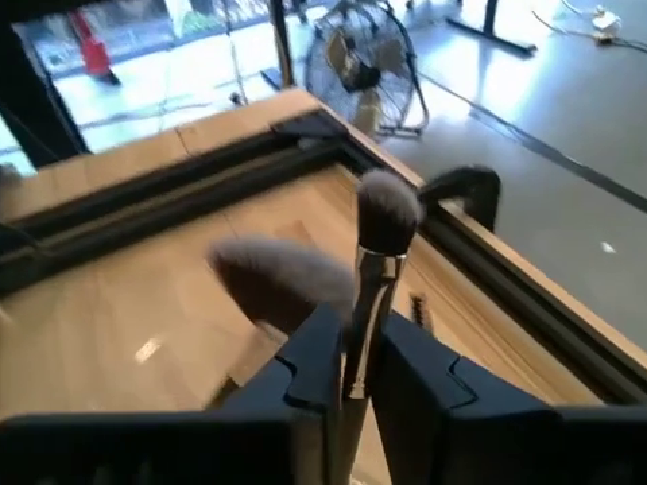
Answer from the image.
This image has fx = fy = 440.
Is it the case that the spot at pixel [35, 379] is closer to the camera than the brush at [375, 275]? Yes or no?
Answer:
no
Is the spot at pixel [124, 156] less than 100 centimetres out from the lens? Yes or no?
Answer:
yes
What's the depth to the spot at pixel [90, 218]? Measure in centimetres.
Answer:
36.4
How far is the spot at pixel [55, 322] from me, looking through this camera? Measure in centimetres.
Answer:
30.7
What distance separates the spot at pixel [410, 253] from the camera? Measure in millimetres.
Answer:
322
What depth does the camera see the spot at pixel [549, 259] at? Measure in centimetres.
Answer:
142.2
